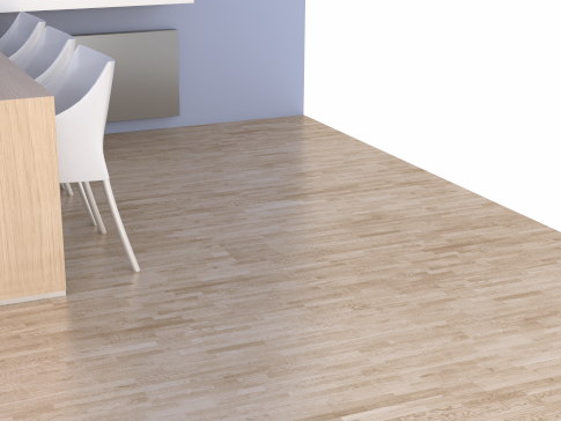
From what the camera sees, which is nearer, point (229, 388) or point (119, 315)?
point (229, 388)

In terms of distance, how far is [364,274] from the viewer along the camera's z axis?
151 inches

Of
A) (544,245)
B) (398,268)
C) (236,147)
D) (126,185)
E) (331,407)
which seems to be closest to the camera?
(331,407)

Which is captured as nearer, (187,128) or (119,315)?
(119,315)

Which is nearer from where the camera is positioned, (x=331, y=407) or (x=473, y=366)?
(x=331, y=407)

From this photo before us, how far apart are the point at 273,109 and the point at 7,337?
3359 millimetres

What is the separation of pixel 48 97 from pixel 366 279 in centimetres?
132

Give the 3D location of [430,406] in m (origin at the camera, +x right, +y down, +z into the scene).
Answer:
(0.42, 0.55, 2.88)

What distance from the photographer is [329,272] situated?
3860 mm

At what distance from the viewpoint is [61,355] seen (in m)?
3.16

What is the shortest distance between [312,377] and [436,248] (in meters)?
1.26

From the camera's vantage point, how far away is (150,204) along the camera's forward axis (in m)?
4.66

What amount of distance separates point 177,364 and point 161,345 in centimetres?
15

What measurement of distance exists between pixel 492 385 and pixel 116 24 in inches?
140

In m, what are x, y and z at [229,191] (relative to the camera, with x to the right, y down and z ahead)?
(-0.24, -0.09, 4.86)

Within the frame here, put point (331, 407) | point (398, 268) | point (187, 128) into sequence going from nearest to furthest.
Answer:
point (331, 407) → point (398, 268) → point (187, 128)

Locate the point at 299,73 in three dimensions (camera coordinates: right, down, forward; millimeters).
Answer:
(113, -847, 6369)

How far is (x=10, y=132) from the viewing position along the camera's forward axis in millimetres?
3372

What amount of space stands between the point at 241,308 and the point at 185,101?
2797 millimetres

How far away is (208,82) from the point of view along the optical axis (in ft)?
20.1

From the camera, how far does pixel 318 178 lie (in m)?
5.08

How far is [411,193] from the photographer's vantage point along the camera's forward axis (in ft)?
15.9

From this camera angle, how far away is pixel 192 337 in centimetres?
330
